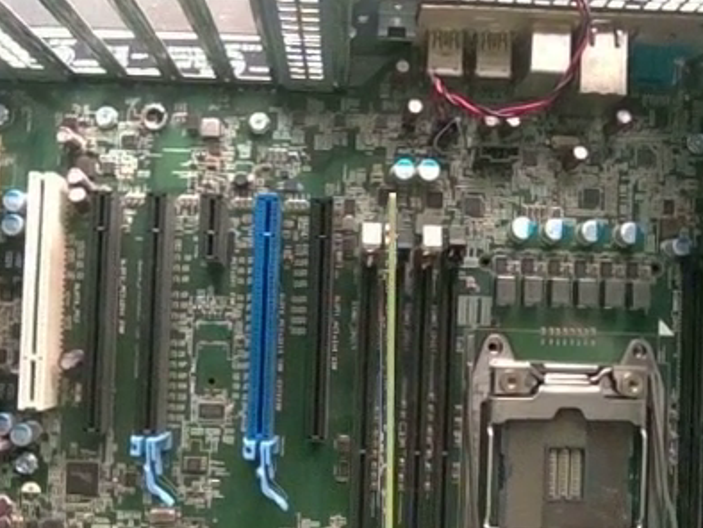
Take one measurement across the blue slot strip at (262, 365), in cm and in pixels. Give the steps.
Real span ≈ 11.0 cm
Opposite edges: (258, 193), (266, 498)
Apparent span = √((266 - 258)² + (498 - 193)²) = 305 px
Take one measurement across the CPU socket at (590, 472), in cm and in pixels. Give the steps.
Real span ≈ 7.8 cm
Opposite edges: (464, 468), (665, 475)
Apparent span = √((665 - 464)² + (475 - 468)²) = 201 px
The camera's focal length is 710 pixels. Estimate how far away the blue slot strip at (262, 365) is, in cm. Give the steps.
Depth = focal length · real span / apparent span = 710 · 11.0 / 305 = 25.6 cm
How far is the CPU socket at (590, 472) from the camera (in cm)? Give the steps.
Depth = focal length · real span / apparent span = 710 · 7.8 / 201 = 27.6 cm
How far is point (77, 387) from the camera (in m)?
0.26
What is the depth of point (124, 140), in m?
0.27
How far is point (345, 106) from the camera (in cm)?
27.1
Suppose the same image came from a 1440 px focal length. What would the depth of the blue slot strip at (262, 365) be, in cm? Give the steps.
Depth = focal length · real span / apparent span = 1440 · 11.0 / 305 = 51.9 cm
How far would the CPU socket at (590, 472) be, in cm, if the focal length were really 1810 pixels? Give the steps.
Depth = focal length · real span / apparent span = 1810 · 7.8 / 201 = 70.2 cm
